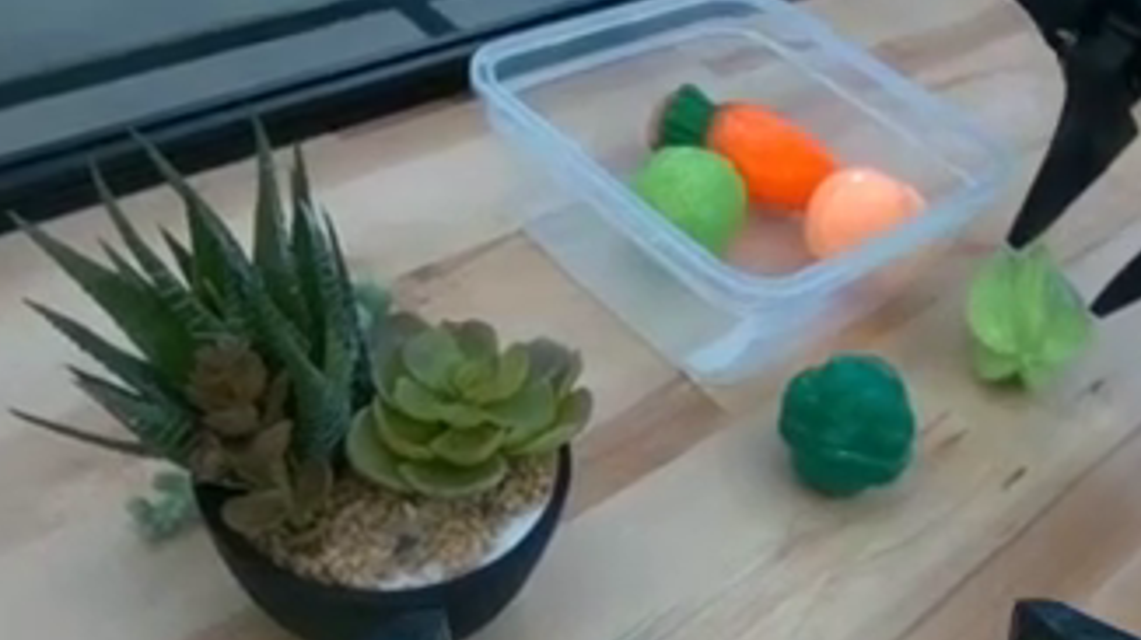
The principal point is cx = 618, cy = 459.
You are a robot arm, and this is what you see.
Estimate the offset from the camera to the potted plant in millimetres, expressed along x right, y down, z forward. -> [-66, -8, 293]
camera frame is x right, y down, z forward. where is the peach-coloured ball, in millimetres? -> [97, -103, 453]
